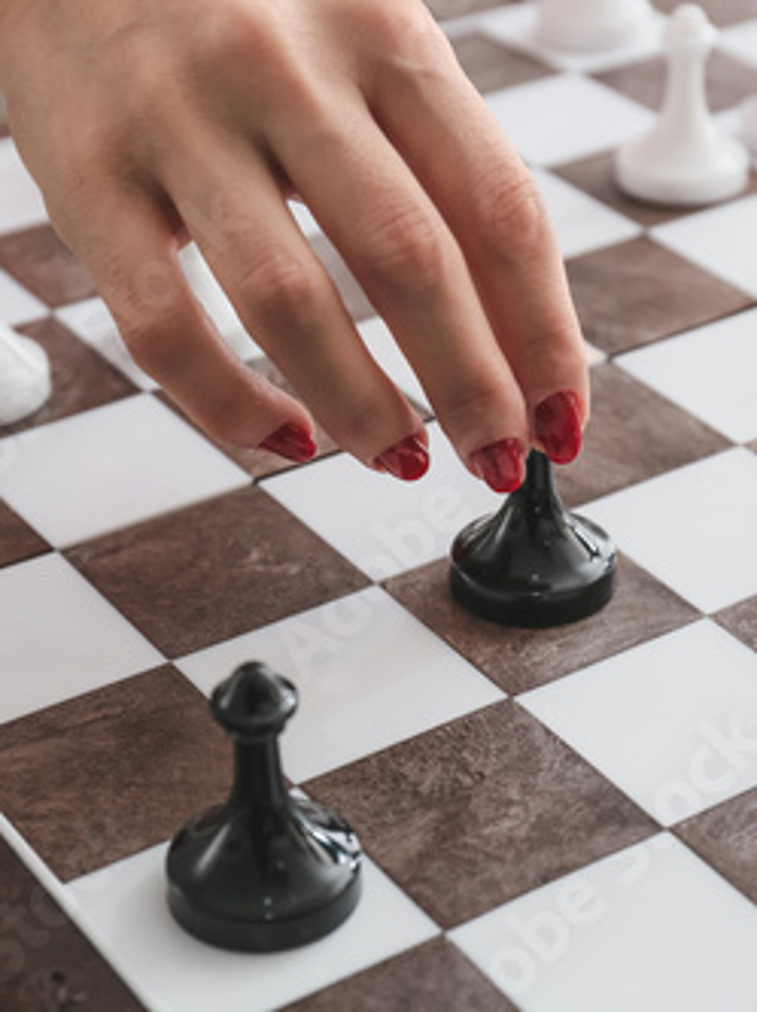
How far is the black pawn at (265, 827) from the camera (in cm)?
50.7
